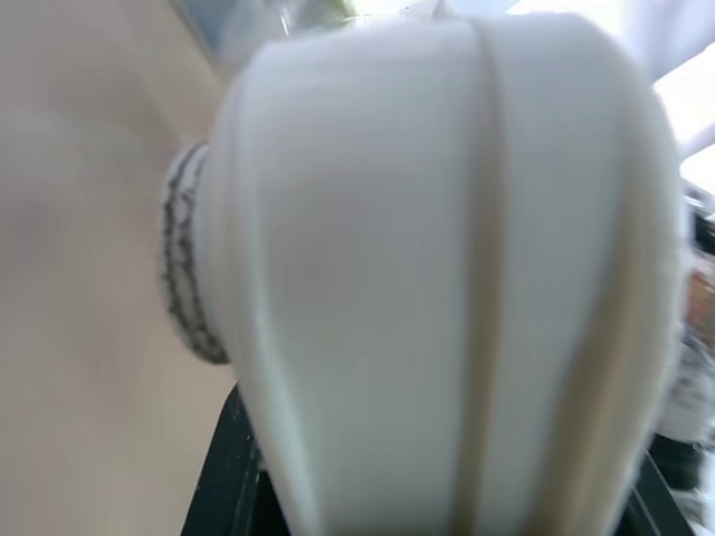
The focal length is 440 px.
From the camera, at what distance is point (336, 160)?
0.053 meters

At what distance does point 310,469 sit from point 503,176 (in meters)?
0.047

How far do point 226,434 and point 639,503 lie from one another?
6.5 centimetres

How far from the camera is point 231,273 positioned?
0.182 ft

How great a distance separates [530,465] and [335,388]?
0.030 meters

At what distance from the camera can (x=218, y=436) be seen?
71 mm

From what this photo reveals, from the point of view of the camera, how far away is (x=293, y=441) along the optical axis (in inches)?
2.35

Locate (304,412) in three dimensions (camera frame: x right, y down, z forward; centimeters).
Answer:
(-0.7, 1.9, 5.8)

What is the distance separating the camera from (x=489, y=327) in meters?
0.054

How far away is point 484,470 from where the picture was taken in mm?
61

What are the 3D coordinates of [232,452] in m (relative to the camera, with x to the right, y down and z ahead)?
(-0.020, 0.029, 0.069)

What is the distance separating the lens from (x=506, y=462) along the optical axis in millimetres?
61

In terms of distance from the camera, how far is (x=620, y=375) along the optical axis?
0.057 m

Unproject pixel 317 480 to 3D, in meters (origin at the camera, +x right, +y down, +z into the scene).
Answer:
(-0.006, 0.030, 0.062)

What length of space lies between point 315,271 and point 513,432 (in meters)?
0.034

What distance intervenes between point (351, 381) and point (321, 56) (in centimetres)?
4.3

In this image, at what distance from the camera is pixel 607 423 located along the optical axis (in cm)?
5.9
